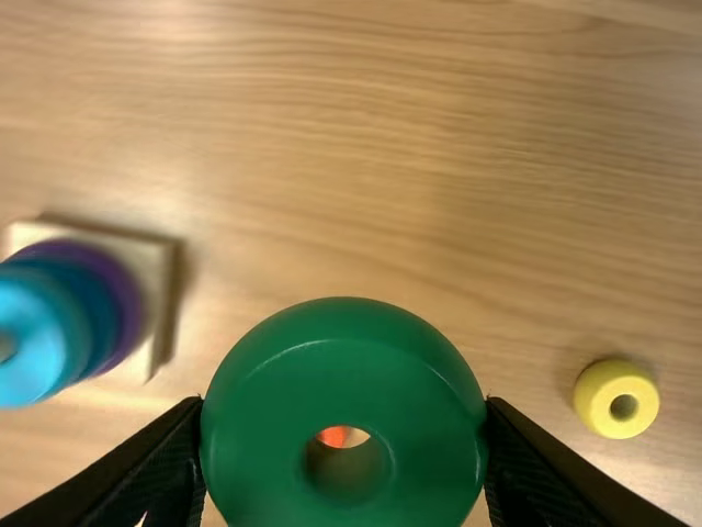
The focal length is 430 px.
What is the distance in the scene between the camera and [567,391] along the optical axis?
10.86 inches

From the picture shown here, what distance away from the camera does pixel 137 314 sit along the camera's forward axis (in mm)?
229

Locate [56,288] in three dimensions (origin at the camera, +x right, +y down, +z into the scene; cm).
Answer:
(-12.8, 1.0, 18.8)

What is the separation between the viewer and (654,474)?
29.0 centimetres

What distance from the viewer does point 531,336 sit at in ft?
0.88

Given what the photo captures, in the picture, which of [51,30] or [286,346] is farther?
[51,30]

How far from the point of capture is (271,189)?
9.70 inches

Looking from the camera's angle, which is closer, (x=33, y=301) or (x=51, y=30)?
(x=33, y=301)

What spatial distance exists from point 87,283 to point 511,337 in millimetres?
241

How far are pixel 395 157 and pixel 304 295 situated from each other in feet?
0.32

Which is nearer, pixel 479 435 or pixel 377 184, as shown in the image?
pixel 479 435

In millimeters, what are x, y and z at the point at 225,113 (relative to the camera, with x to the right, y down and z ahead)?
(-66, -85, 237)

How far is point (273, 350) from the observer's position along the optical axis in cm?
7.9

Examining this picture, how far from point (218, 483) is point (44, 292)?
0.489 ft

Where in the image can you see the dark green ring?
(341, 368)

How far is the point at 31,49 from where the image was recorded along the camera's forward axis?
22.9 centimetres

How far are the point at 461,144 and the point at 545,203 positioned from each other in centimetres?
6.2

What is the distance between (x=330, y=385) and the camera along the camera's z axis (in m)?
0.08
